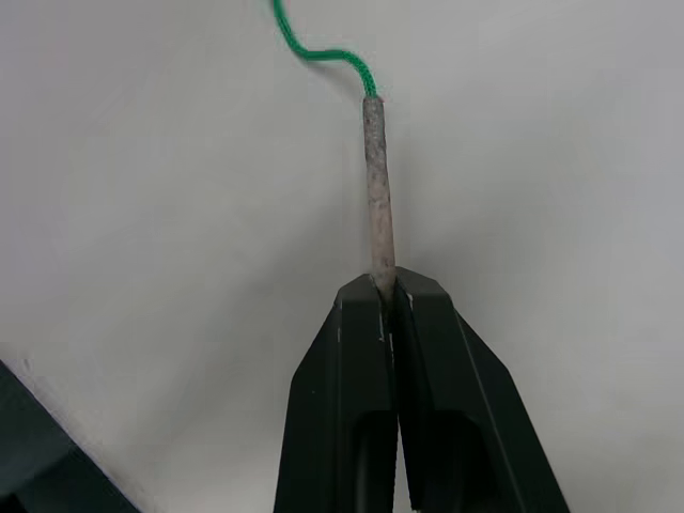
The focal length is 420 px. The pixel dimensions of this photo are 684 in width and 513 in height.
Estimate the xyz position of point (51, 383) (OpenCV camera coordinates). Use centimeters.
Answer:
(-7.5, 3.4, 10.7)

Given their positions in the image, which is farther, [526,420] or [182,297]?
[182,297]

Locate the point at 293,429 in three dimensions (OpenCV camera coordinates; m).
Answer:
(-0.007, 0.026, 0.060)

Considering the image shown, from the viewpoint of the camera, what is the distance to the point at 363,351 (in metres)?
0.065

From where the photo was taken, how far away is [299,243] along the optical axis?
0.107m

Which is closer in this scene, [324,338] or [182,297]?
[324,338]

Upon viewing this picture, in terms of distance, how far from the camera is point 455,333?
0.225 ft

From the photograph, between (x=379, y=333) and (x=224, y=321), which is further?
(x=224, y=321)

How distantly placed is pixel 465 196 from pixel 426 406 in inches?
2.43

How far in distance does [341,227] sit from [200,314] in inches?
1.69

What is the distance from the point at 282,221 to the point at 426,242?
0.037 meters

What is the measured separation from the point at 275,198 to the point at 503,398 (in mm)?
71

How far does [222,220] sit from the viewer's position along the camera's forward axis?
0.107 m

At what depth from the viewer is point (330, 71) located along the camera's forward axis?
4.27 inches

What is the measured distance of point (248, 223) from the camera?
10.7cm

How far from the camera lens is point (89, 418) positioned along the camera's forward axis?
0.108 metres

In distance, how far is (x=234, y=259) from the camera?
4.19 inches

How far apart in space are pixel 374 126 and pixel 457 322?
0.146ft

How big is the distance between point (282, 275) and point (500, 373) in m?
0.058

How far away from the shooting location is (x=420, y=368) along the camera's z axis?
2.53 inches

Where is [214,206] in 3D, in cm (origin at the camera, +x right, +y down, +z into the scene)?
(-3.3, -1.2, 10.7)
